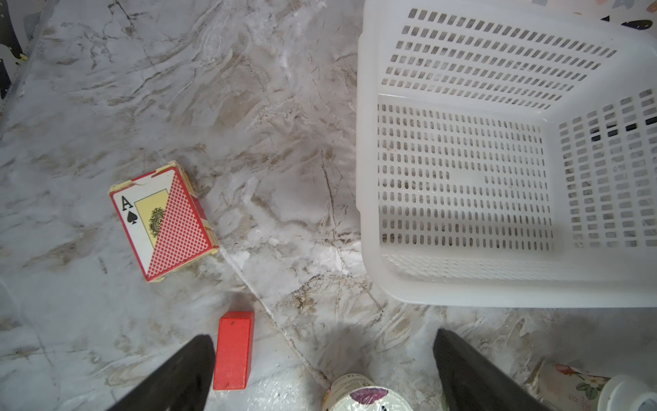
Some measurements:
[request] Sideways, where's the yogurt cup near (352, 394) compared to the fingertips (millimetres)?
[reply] 22 millimetres right.
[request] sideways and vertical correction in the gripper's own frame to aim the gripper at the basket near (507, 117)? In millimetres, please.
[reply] 252 millimetres right, 54 millimetres up.
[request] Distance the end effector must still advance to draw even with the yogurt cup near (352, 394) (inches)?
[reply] 1.7 inches.
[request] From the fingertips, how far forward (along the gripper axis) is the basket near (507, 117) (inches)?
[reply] 10.9 inches.
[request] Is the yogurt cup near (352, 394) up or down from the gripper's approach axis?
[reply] Down.
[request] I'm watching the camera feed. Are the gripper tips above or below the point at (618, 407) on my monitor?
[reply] Above.
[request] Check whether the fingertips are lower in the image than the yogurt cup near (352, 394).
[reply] No.
